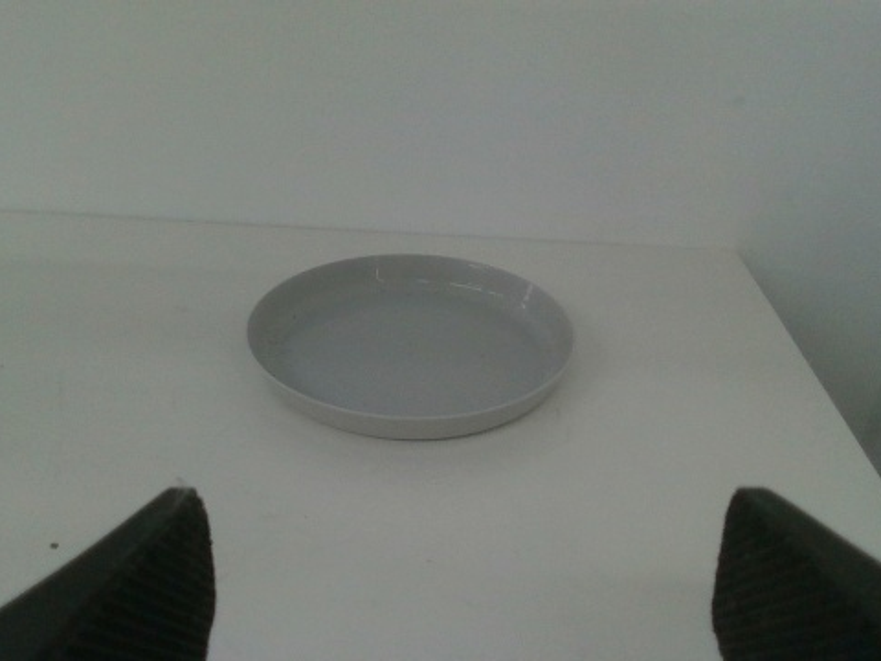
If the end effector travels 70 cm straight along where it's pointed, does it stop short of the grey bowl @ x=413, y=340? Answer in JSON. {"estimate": false}
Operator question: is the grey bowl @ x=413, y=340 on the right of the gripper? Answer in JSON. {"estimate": false}
